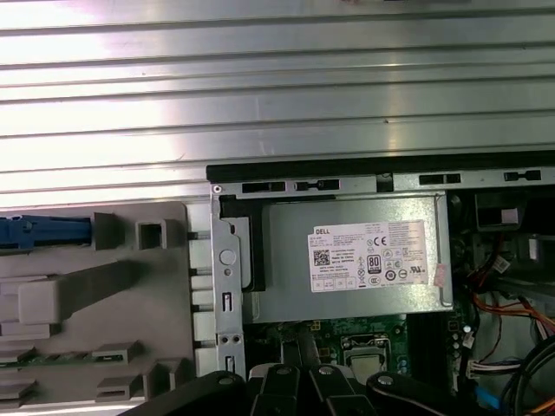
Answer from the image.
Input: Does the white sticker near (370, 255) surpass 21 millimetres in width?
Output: Yep.
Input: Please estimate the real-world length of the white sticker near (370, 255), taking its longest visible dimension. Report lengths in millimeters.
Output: Approximately 76 millimetres.
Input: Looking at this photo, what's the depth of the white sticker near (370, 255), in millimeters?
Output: Approximately 222 millimetres.
